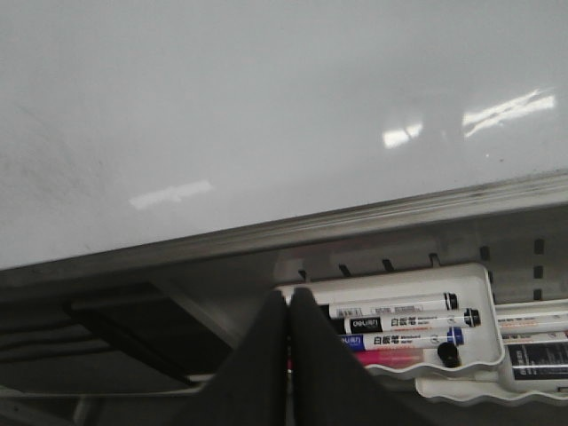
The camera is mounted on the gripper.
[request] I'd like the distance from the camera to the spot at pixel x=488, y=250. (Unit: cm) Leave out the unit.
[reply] 36.1
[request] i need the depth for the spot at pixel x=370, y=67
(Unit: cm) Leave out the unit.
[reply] 25.5
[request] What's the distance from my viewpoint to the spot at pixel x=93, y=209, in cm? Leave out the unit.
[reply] 34.1
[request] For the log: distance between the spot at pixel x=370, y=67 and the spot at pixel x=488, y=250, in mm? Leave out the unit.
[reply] 197
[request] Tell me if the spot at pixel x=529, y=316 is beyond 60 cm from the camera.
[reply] Nope.
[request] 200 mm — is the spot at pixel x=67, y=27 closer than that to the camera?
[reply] Nope.
